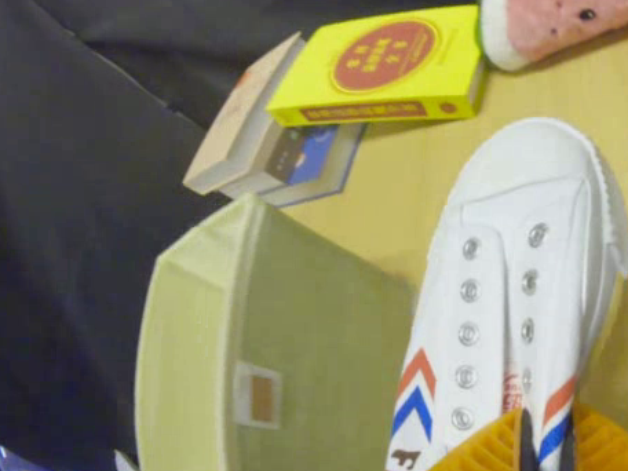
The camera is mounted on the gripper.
Between the red round emblem @ (x=378, y=65) and the pale green fabric storage box @ (x=260, y=368), how far is it in cm? Format: JSON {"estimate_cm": 39.4}
Between the spot at (x=613, y=353) and the spot at (x=503, y=404), how far is it in cm? Format: JSON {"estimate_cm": 15.0}
Between the spot at (x=335, y=123) and the spot at (x=176, y=283), how far is it in cm? Format: JSON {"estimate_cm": 29.5}
Between the spot at (x=524, y=102) and the spot at (x=584, y=88), how far is it in cm? Format: JSON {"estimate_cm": 6.4}
Along the viewing direction, how far away is the spot at (x=335, y=123) in cm? Format: JSON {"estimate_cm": 55.7}
